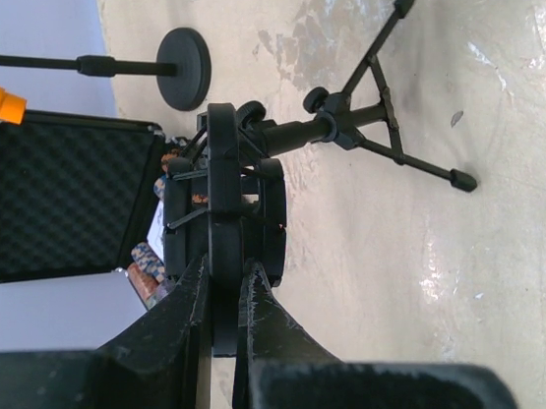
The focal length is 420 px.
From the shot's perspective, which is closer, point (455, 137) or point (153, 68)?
point (455, 137)

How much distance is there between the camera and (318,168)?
0.449m

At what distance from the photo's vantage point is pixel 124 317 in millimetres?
756

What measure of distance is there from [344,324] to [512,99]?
0.270 meters

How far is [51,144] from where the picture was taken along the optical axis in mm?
506

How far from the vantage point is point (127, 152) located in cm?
57.0

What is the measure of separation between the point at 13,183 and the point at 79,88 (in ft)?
0.887

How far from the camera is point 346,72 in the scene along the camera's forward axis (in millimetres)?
406

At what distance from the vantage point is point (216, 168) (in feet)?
0.438

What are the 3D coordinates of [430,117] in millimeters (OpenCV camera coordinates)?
(132, -73, 360)

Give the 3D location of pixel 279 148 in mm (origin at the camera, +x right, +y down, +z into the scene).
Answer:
(4, -37, 281)

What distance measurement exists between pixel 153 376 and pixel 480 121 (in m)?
0.348

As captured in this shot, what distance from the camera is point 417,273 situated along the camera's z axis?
1.288 feet

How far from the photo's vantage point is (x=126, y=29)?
2.162 feet

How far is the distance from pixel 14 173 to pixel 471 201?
51.2cm

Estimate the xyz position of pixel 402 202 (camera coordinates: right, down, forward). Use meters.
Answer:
(0.117, -0.002, 0.390)

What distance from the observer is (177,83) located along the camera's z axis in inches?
22.21

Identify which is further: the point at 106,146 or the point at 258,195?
the point at 106,146

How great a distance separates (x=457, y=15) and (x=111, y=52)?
1.882ft

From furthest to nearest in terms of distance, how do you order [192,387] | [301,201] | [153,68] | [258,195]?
[153,68], [301,201], [258,195], [192,387]

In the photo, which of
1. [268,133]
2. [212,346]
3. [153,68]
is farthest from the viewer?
[153,68]

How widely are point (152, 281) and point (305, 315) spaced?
0.282 m

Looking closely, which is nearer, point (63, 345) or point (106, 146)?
point (106, 146)
